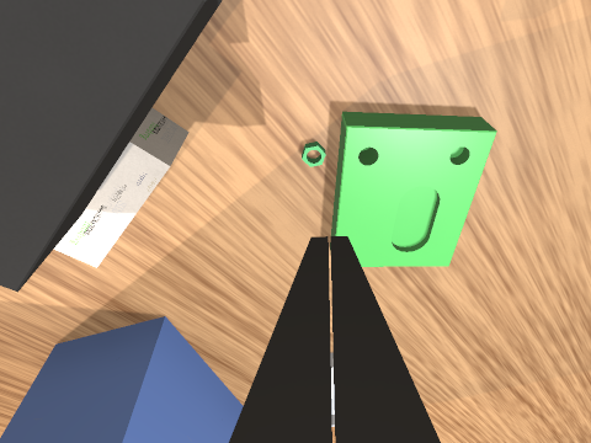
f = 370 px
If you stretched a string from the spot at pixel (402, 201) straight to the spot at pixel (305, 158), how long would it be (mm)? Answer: 50 mm
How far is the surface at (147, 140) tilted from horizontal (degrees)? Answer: 90°
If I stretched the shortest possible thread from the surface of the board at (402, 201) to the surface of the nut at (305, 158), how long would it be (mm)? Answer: 6 mm
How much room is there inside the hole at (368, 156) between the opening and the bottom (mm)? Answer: 15 mm
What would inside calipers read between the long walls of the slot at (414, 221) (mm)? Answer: 20 mm
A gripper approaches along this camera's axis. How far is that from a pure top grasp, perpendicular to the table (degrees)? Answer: 37°
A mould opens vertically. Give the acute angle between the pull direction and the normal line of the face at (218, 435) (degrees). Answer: 90°
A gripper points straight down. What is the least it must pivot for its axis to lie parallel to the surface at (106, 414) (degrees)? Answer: 0°
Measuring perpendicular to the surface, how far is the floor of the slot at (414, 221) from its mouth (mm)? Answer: 4 mm
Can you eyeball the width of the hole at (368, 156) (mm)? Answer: 9 mm
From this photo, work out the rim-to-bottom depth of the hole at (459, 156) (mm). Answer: 7 mm
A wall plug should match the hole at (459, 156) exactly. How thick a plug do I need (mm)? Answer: 9 mm
